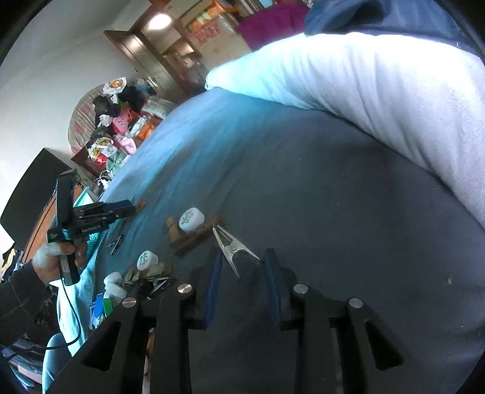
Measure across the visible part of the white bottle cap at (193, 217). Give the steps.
Physical span ≈ 3.0 cm
Edge pixels: (180, 228), (201, 212)
Span in pixels = √((201 - 180)² + (228 - 212)²) = 26 px
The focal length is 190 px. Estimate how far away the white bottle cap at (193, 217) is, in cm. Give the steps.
Distance from the camera = focal length · physical span / span in pixels = 190 · 3.0 / 26 = 21.9 cm
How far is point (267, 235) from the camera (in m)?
0.144
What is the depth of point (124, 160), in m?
1.483
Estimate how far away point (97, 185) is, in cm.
130.3
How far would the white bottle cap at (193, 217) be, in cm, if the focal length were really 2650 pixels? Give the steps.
Distance from the camera = focal length · physical span / span in pixels = 2650 · 3.0 / 26 = 305.8 cm
